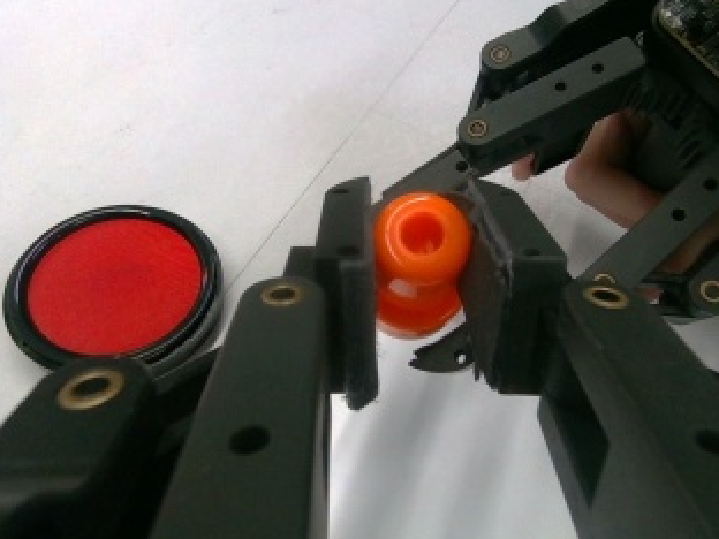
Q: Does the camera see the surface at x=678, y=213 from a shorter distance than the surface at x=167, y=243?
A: yep
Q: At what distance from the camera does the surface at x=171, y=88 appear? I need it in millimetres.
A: Maybe 251 mm.
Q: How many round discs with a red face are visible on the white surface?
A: One disc.
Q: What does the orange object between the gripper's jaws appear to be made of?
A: It appears to be made of glossy plastic.
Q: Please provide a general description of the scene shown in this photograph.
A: A black mechanical gripper holds a glossy, rounded orange object above a white surface. A round red disc with a black rim lies to the left. At the upper right, part of a person's hand is visible behind other black mechanical parts.
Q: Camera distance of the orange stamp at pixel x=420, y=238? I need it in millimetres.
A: 103 mm.
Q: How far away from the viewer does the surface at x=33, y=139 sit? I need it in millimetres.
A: I'd estimate 220 mm.
